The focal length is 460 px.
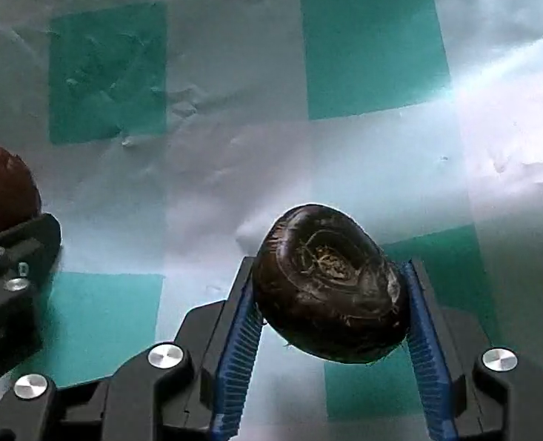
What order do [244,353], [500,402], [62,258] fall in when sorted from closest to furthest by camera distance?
[500,402] → [244,353] → [62,258]

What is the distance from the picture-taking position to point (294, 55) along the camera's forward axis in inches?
6.97

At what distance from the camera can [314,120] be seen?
0.177 metres

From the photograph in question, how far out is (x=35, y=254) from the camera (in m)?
0.149

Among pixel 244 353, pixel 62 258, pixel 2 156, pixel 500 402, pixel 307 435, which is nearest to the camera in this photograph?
pixel 500 402

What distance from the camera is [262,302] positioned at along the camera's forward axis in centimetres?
11.1

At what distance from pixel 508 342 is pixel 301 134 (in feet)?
0.356

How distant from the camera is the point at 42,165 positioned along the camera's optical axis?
0.191m

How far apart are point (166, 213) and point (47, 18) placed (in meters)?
0.111

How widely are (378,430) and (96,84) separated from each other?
0.174m

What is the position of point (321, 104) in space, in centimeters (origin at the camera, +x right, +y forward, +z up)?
(2.0, 17.6, 4.6)

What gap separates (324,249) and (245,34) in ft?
0.355

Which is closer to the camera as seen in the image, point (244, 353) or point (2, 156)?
point (244, 353)

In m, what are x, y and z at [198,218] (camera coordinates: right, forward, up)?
(-0.028, 0.177, 0.001)

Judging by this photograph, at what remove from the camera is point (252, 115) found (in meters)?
0.180

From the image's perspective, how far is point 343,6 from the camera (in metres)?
0.174

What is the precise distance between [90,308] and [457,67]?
0.547ft

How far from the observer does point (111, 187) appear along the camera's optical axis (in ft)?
0.607

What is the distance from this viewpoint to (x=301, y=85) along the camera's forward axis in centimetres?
17.7

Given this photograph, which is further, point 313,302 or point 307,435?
point 307,435

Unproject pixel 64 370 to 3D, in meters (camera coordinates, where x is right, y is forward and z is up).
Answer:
(-0.074, 0.145, -0.055)

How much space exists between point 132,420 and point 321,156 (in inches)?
4.98

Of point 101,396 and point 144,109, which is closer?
point 101,396
